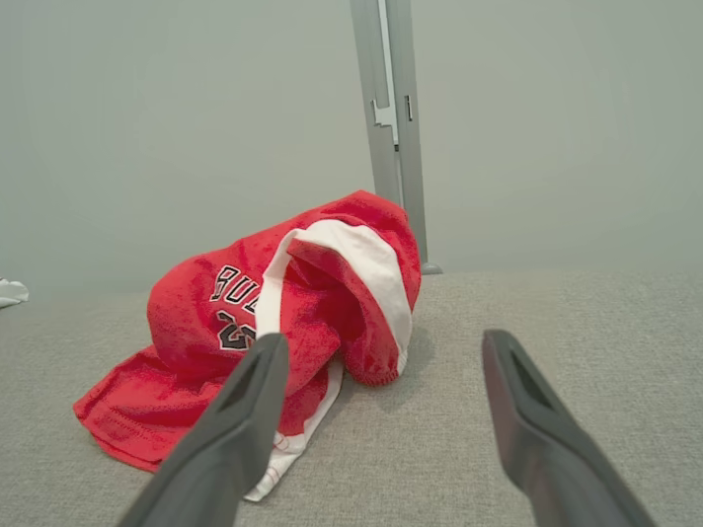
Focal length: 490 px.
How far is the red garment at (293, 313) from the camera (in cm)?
29.9
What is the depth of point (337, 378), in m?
0.33
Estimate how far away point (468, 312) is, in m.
0.40
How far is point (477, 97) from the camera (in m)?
0.68
